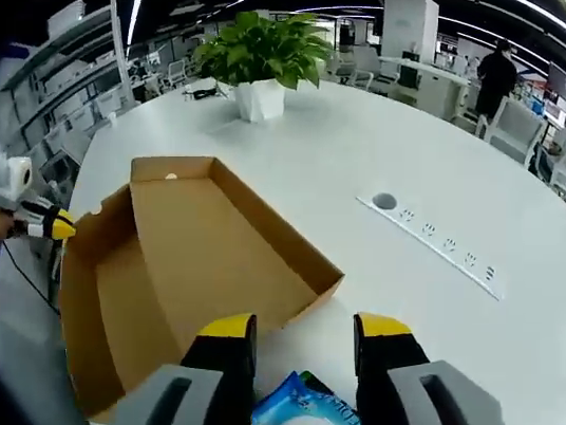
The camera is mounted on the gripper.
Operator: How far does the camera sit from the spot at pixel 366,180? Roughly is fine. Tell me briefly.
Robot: Close to 38 cm.
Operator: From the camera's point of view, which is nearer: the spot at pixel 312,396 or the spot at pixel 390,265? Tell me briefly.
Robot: Closer: the spot at pixel 312,396
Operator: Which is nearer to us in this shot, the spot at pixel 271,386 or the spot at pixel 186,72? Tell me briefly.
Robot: The spot at pixel 271,386, it seems.
